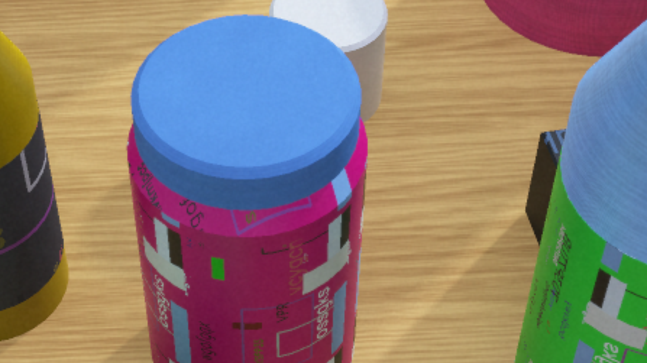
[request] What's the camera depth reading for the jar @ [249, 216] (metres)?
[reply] ~0.328 m
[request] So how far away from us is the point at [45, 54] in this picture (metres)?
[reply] ~0.501 m
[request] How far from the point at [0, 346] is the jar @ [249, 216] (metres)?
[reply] ~0.127 m
